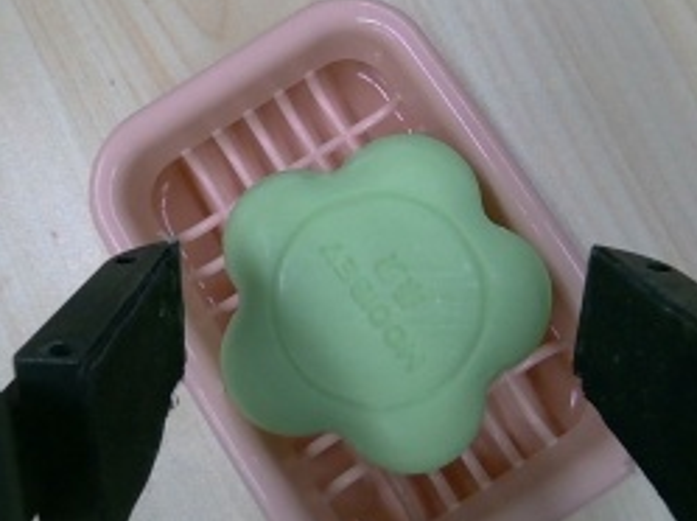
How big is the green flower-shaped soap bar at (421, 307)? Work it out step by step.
Real span ≈ 6.3 cm
Endpoints: (224, 245), (536, 344)
Span in pixels = √((536 - 224)² + (344 - 245)²) = 327 px
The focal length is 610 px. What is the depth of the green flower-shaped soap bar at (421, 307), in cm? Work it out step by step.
Depth = focal length × real span / span in pixels = 610 × 6.3 / 327 = 11.8 cm
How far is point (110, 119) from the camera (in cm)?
17.2
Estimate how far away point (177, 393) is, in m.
0.163
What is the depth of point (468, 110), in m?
0.134
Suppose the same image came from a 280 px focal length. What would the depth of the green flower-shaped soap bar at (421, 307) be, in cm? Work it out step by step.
Depth = focal length × real span / span in pixels = 280 × 6.3 / 327 = 5.4 cm
